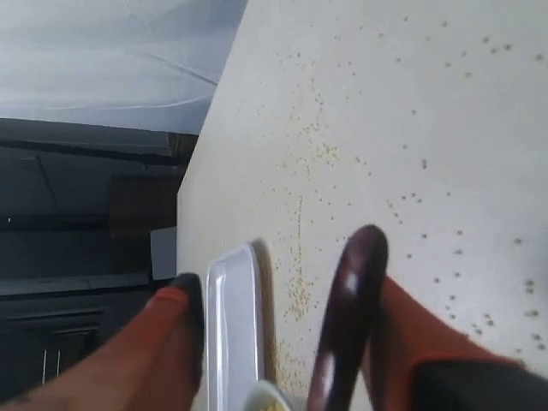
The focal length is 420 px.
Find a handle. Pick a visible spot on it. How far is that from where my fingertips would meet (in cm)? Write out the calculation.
Where the fingertips would meet: pixel (278, 306), depth ~ 12.0 cm
Handle: pixel (353, 308), depth ~ 8.8 cm
Forward = object depth - fingertip depth = 8.8 - 12.0 = -3.2 cm
Right of the fingertips ~ 1.5 cm
Down from the fingertips ~ -0.8 cm
Total distance = sqrt(forward**2 + right**2 + down**2) = sqrt((-3.2)**2 + 1.5**2 + (-0.8)**2) = 3.6 cm
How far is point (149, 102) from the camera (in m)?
0.79
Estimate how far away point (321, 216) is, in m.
0.24
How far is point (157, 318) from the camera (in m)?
0.09
